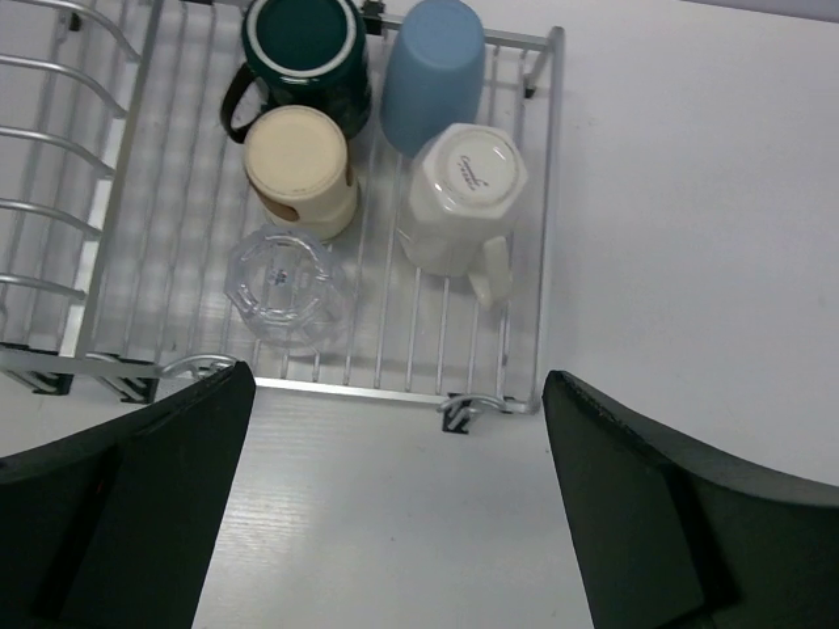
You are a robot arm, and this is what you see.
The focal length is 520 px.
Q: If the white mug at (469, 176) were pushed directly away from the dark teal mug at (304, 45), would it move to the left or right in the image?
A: right
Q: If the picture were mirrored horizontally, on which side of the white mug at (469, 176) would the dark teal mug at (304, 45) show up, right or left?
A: right
